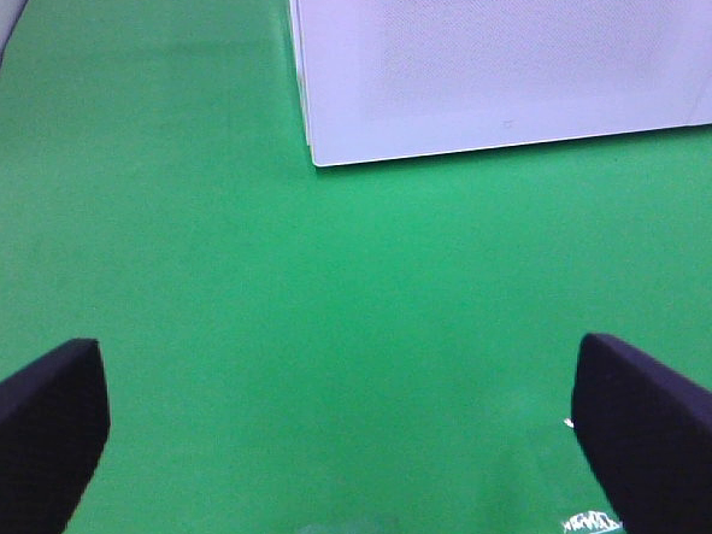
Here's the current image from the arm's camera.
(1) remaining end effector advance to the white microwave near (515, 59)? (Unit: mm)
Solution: 416 millimetres.
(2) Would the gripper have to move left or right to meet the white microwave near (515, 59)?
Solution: Right.
